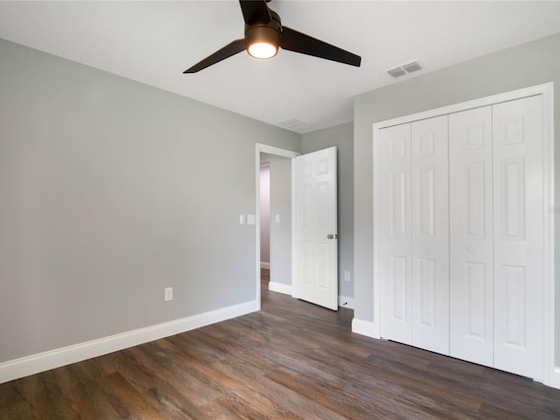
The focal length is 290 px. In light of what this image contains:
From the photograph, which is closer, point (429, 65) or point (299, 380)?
point (299, 380)

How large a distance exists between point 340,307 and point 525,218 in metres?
2.36

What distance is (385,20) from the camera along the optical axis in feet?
6.43

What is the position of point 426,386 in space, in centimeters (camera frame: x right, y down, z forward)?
(103, 125, 212)

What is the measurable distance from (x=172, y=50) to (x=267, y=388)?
2.60 m

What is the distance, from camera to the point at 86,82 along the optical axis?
8.02 ft

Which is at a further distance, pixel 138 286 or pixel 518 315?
pixel 138 286

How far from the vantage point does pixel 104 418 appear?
170 centimetres

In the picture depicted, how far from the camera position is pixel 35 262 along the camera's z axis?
2159 mm

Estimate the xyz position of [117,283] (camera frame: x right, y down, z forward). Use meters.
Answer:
(-1.47, 0.66, 2.59)

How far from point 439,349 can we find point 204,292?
2327mm

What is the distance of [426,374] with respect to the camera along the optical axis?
2291mm

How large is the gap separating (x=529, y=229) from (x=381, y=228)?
3.64 ft

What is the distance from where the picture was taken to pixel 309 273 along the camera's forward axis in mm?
4193

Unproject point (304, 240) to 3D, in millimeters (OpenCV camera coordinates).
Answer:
(342, 437, 4280)

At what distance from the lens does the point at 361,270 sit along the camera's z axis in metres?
3.10

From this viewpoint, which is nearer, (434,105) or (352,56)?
(352,56)

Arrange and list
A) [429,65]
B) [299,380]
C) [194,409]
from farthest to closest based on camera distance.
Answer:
[429,65] → [299,380] → [194,409]

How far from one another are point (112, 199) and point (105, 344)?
1.26 meters

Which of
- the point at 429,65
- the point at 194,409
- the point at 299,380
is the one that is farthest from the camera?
the point at 429,65

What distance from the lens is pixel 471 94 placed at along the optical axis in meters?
2.49

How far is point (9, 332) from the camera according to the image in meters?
2.05

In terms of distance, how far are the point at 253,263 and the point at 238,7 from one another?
2.77 m
